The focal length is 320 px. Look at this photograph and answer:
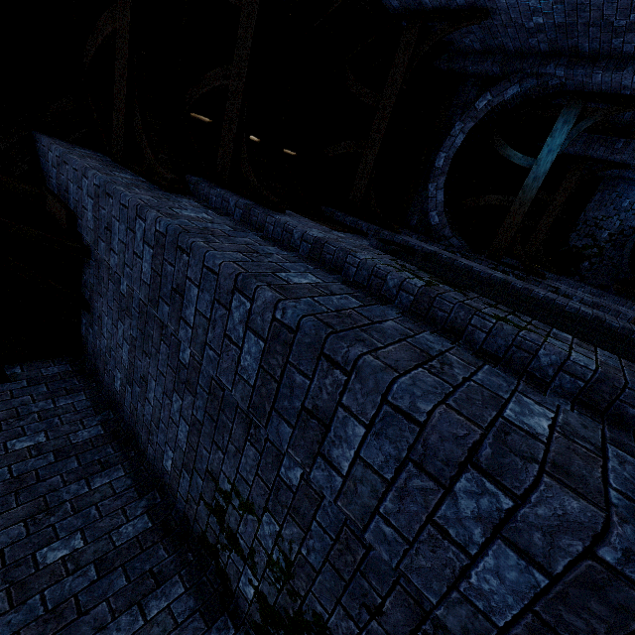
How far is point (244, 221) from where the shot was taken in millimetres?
4770

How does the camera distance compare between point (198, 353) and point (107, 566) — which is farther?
point (107, 566)

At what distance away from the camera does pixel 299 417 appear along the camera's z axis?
5.57ft

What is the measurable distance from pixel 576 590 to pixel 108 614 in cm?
369

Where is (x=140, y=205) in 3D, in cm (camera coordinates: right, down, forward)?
(-150, -94, 268)

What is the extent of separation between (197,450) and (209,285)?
189 centimetres

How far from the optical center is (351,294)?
7.23 ft

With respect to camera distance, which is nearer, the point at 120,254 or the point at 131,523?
the point at 120,254

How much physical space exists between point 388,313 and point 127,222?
8.10 ft

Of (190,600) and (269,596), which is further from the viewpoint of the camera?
(190,600)

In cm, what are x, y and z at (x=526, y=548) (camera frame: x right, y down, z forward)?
(69, 77, 105)

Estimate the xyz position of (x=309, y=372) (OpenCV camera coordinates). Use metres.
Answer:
(-0.04, 0.28, 1.61)

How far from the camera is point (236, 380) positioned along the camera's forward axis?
2037mm

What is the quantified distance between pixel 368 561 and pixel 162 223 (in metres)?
2.69

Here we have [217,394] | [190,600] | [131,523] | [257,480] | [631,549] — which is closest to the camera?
[631,549]

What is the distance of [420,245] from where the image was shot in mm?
7000

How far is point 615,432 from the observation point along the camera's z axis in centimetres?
218

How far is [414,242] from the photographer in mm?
7129

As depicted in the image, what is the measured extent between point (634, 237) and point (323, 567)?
1822 centimetres

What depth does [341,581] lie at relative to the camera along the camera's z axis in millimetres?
2041

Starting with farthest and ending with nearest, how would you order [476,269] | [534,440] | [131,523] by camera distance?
[476,269]
[131,523]
[534,440]

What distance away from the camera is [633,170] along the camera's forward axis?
1304 centimetres

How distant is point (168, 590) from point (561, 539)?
3618 mm
